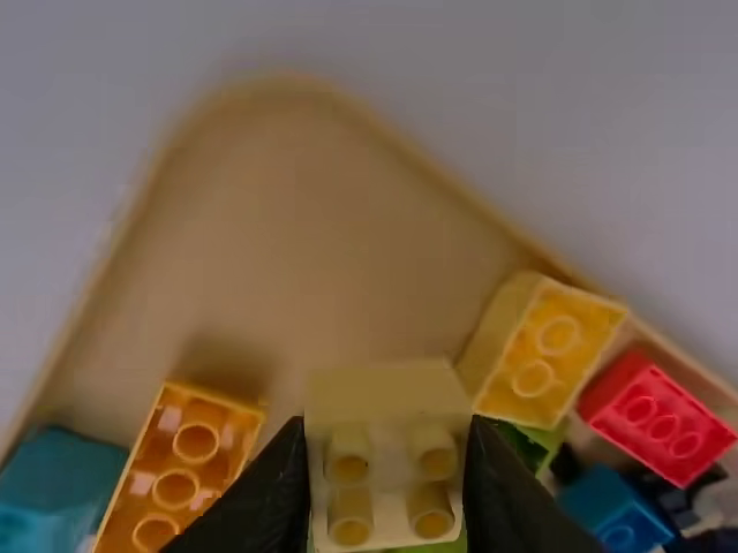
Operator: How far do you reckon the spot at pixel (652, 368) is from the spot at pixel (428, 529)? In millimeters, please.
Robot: 112 mm
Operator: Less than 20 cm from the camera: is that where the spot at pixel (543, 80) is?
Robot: yes
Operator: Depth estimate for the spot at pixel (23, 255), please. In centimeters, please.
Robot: 12.6 cm
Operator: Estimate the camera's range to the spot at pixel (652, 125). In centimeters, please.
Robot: 13.9 cm
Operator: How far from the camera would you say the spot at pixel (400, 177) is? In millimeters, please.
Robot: 134 mm
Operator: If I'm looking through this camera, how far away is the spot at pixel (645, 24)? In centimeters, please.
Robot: 12.8 cm
